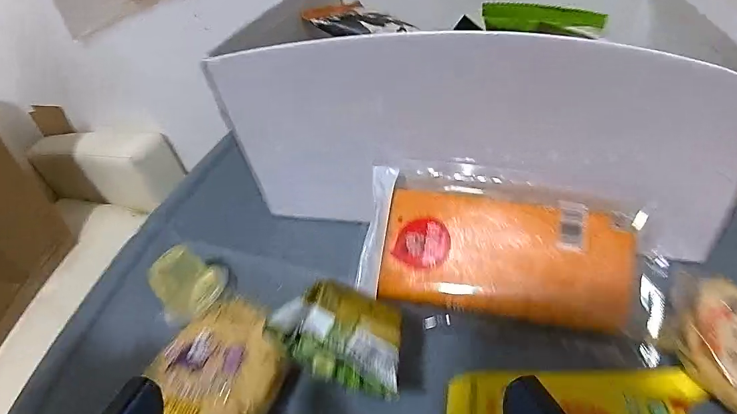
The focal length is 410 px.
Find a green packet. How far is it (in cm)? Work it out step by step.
Position in the image: (337, 332)
Edge pixels: (273, 312), (398, 353)
Span in the image = sqrt((398 - 273)^2 + (353 - 312)^2) = 132 px
True span ≈ 5.5 cm
Depth = focal length * true span / span in the image = 410 * 5.5 / 132 = 17.1 cm
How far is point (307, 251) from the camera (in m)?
0.252
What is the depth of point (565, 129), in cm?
15.2
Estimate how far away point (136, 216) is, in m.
0.806
